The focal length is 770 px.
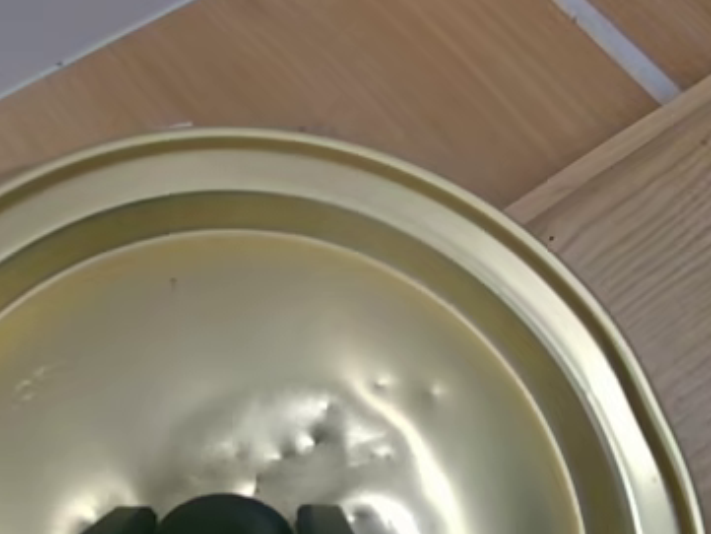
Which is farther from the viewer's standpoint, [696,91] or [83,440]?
[696,91]

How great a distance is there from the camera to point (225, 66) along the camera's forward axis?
30.0 cm

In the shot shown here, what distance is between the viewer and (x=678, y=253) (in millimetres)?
274

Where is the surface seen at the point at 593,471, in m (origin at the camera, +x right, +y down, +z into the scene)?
(0.051, 0.044, 0.163)

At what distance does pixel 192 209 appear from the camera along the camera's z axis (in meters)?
0.158

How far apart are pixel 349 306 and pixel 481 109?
0.548 ft

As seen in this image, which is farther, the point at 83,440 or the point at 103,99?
the point at 103,99

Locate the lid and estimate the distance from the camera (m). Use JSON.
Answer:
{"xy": [258, 328], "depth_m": 0.156}

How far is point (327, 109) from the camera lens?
0.972 feet

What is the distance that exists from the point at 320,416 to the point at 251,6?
0.212m

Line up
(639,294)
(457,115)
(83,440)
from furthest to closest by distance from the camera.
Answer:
(457,115), (639,294), (83,440)

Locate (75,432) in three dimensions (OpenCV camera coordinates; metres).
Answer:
(-0.055, 0.033, 0.146)

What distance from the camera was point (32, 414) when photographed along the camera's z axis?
0.479 ft

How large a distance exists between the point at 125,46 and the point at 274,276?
0.590 ft

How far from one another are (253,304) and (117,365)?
0.030 metres

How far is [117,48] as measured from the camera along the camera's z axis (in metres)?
0.299

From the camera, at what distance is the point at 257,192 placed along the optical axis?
0.158 metres

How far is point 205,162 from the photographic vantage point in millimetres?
159
